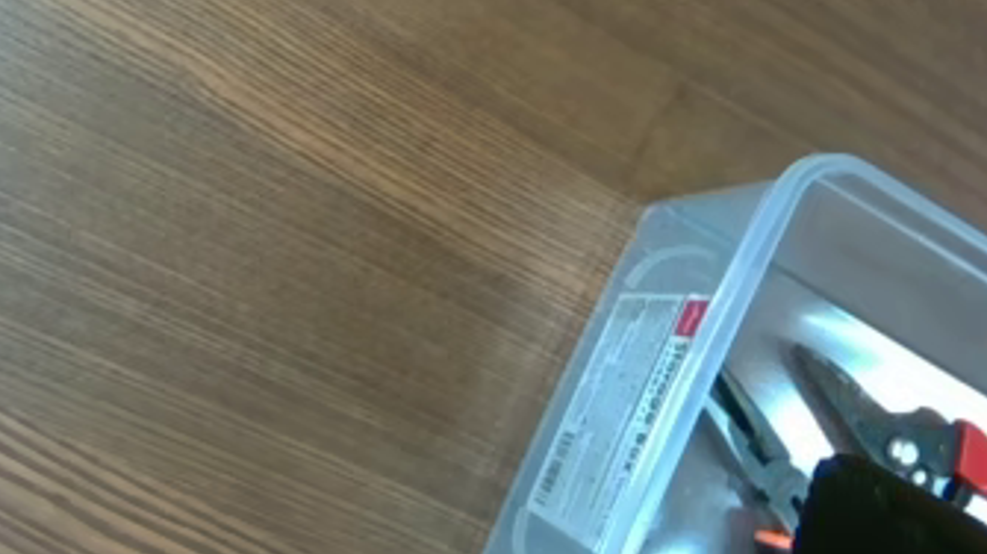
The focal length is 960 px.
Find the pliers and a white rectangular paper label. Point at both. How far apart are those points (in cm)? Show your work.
Pliers: at (932, 449), depth ≈ 36.8 cm
White rectangular paper label: at (611, 414), depth ≈ 29.3 cm
Offset in the image plane ≈ 14.9 cm
Depth offset = 36.8 − 29.3 = 7.5 cm
Total distance = √(offset in the image plane² + depth offset²) = √(14.9² + 7.5²) = 16.7 cm
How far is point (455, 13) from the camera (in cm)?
35.5
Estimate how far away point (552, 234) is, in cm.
35.6
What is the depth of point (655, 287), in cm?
31.0
